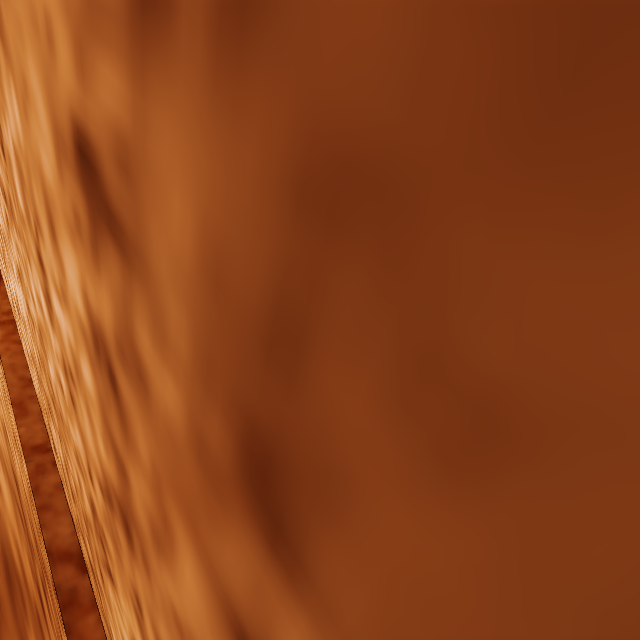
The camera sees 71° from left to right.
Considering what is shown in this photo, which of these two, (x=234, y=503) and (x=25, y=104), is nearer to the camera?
(x=234, y=503)

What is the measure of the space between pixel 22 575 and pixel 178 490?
0.540 ft

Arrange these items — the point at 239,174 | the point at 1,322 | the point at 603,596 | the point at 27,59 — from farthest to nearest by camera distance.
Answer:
the point at 1,322
the point at 27,59
the point at 239,174
the point at 603,596

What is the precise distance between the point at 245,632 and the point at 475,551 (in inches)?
5.47

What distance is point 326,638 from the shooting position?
0.373 ft

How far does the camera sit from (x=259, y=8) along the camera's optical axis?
8.3 cm

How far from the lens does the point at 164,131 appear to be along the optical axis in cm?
13.2

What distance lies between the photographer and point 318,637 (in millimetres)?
117

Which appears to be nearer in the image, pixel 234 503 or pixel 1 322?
pixel 234 503

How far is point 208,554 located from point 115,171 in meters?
0.162

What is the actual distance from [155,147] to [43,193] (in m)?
0.289

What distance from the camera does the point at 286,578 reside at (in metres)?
0.126

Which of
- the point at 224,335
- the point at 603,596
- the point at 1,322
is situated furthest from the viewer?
the point at 1,322

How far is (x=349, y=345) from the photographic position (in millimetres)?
82

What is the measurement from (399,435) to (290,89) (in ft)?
0.210

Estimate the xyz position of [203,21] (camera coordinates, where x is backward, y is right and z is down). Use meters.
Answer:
(-0.101, -0.026, -0.067)

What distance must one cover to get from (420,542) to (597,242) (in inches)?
2.24

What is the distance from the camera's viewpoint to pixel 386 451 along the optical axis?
3.13 inches

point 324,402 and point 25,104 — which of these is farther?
point 25,104

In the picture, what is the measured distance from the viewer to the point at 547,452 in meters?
0.055

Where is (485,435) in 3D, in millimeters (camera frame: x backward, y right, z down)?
(-62, 23, 16)

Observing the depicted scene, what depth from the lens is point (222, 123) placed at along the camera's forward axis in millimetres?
103

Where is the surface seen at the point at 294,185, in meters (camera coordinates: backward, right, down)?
(-0.086, -0.005, -0.026)
